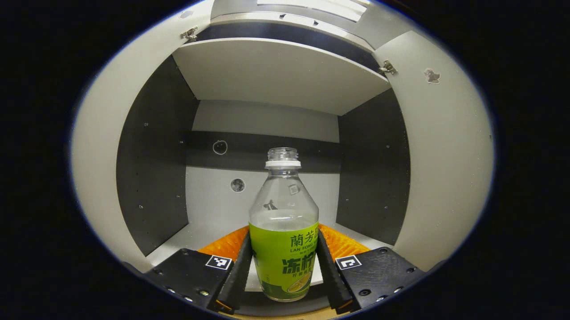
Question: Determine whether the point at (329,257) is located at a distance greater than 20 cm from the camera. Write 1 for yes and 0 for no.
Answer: 0

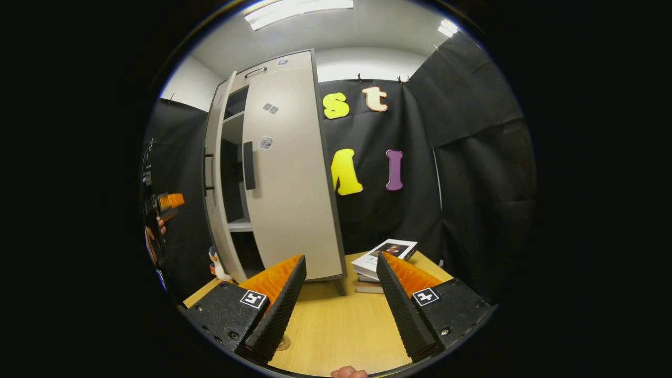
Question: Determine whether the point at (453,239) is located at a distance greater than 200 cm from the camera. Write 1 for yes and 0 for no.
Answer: 0

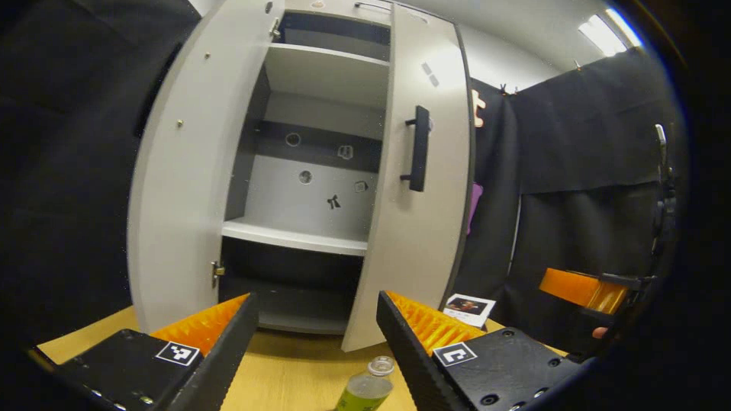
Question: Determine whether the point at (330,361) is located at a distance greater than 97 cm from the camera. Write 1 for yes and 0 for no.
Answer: 0

